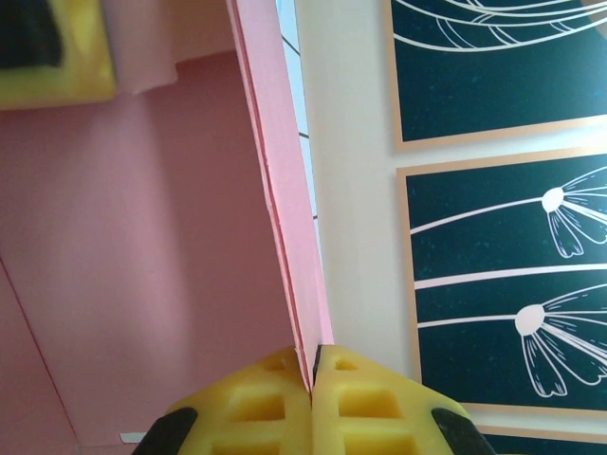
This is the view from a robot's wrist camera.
What's the camera depth reading for the spot at (372,173), in mm? Reply in plain English.
=> Looks like 489 mm.
Estimate the distance between the camera and the spot at (459,333). Measure in mm. Reply in plain English.
=> I'd say 486 mm.
Depth to the spot at (561,29), please. Measure in mm. Reply in plain English.
=> That's 413 mm.
How far away from the viewer does the spot at (442,279) sit, in mm? Reply in plain English.
=> Its depth is about 483 mm.
Where along the depth axis is the spot at (306,157), counting from the camera, in mm? Reply in plain English.
=> Depth: 462 mm.
At what distance from the camera does the spot at (547,310) appear, in mm? Reply in plain English.
=> 453 mm, roughly.
What distance separates the spot at (334,329) from the camera, in mm? Reply in plain English.
=> It's about 525 mm away.
